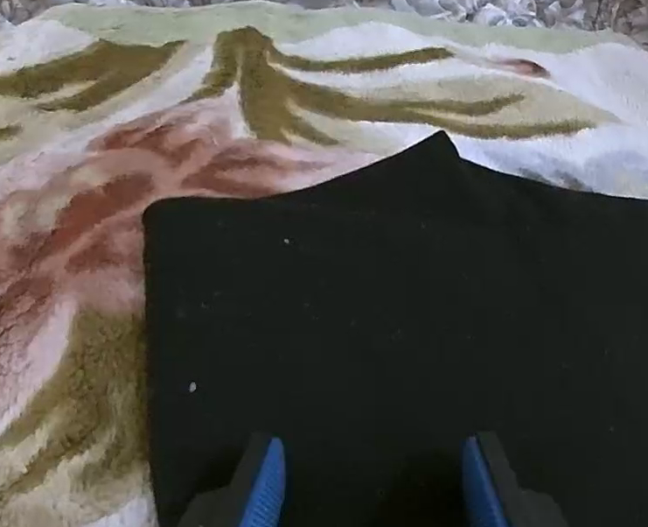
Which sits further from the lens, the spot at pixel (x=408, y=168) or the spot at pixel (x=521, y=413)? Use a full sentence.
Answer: Depth comparison of the spot at pixel (x=521, y=413) and the spot at pixel (x=408, y=168): the farther is the spot at pixel (x=408, y=168).
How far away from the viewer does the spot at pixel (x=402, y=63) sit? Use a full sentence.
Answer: The z-distance from the camera to the spot at pixel (x=402, y=63) is 0.327 meters.
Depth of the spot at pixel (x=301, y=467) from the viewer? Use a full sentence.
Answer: The depth at the spot at pixel (x=301, y=467) is 0.124 meters.
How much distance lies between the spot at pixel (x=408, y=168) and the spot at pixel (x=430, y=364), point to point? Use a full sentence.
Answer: Measured point to point, the spot at pixel (x=408, y=168) and the spot at pixel (x=430, y=364) are 0.092 meters apart.
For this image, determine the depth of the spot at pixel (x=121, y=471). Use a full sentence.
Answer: The range from the camera to the spot at pixel (x=121, y=471) is 0.128 meters.
